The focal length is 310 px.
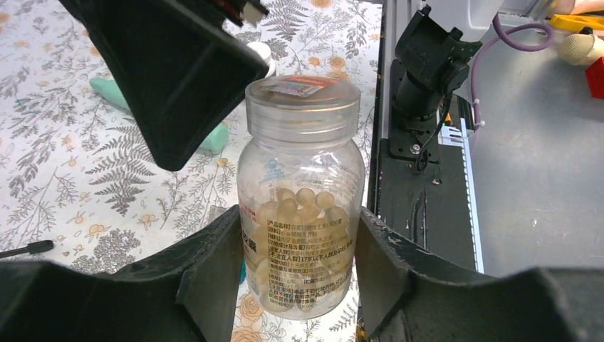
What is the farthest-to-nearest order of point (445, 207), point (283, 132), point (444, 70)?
point (445, 207)
point (444, 70)
point (283, 132)

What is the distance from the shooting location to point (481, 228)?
15.24 inches

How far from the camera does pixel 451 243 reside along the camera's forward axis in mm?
374

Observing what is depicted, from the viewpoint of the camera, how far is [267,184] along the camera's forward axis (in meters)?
0.103

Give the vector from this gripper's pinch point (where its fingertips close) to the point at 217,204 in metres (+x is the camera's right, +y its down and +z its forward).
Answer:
(-0.107, 0.019, 0.240)

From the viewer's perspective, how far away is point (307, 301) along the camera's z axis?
12.4 centimetres

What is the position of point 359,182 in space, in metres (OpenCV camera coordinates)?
(0.020, 0.003, 0.111)

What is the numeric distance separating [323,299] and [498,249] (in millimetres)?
342

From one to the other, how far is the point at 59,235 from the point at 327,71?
44.1 cm

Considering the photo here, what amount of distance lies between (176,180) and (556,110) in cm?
59.4

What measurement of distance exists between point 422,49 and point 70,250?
476 mm

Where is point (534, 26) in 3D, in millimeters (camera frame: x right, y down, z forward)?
(442, -282, 579)

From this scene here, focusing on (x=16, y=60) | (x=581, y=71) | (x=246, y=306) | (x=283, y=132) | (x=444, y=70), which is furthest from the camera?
(x=581, y=71)

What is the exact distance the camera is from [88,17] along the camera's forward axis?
0.100 meters

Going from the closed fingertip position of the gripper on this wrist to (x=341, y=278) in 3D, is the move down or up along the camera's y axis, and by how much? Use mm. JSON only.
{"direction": "down", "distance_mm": 25}

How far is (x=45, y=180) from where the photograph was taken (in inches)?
15.55

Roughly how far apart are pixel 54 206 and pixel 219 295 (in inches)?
15.68

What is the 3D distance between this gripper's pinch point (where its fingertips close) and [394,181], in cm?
29.3

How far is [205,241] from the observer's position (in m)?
0.096

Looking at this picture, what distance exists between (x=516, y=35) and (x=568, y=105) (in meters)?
0.174

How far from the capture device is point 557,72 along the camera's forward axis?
536 mm

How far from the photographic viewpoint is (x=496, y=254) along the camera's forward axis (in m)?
0.371

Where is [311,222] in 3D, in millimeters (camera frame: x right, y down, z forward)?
(3, 17, 105)

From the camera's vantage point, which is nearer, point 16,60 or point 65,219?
point 65,219

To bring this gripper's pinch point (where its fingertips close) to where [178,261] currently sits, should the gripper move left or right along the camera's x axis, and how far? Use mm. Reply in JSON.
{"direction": "left", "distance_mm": 31}

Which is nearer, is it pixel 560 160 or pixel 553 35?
pixel 560 160

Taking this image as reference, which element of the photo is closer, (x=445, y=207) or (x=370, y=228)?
(x=370, y=228)
